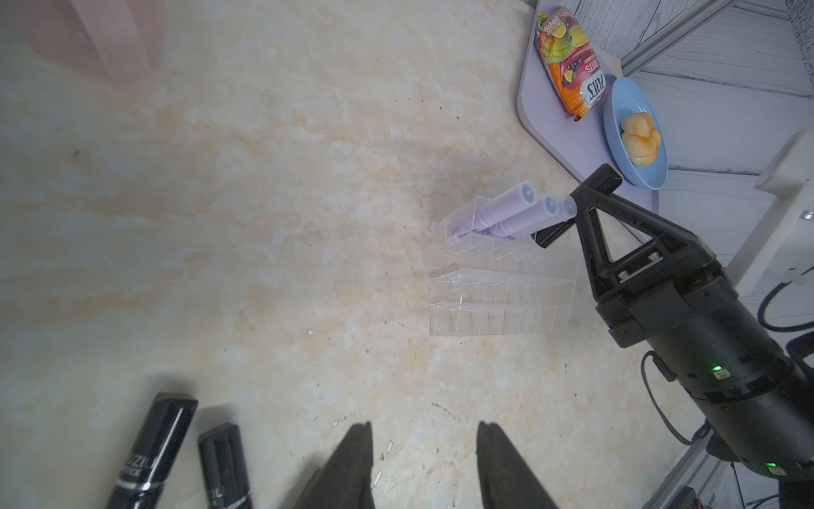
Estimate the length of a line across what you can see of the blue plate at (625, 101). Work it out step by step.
Physical size ≈ 19.3 cm
Edge pixels: (612, 84), (656, 189)
Size in pixels = √((656 - 612)² + (189 - 84)²) = 114 px
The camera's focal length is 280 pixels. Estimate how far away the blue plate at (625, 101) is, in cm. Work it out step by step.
Distance from the camera = focal length · physical size / size in pixels = 280 · 19.3 / 114 = 47.4 cm
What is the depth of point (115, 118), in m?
0.165
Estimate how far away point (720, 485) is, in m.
0.485
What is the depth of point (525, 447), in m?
0.289
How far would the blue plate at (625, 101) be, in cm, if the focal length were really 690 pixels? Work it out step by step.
Distance from the camera = focal length · physical size / size in pixels = 690 · 19.3 / 114 = 116.8 cm
